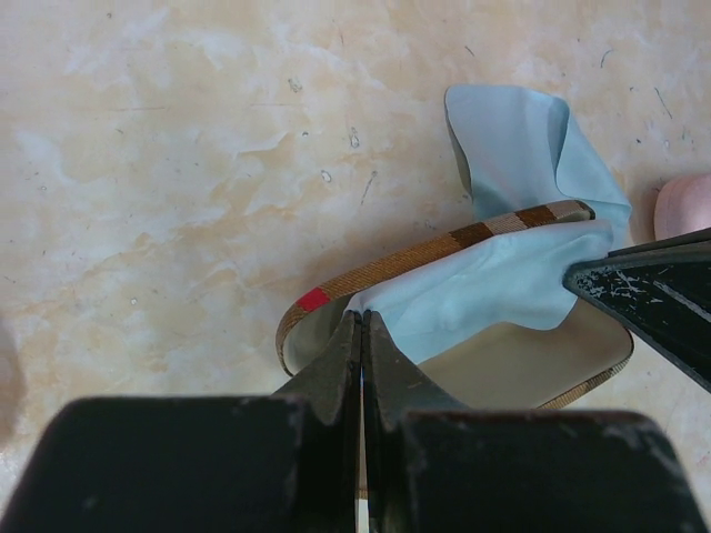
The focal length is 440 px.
pixel (352, 297) depth (from camera)	15.1 centimeters.
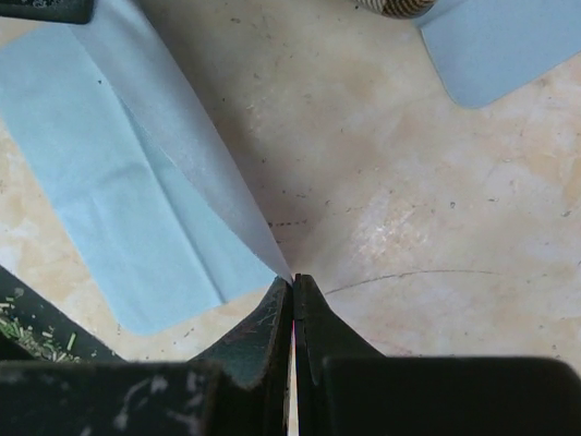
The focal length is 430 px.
pixel (243, 81) depth (from camera)	17.6 centimeters.
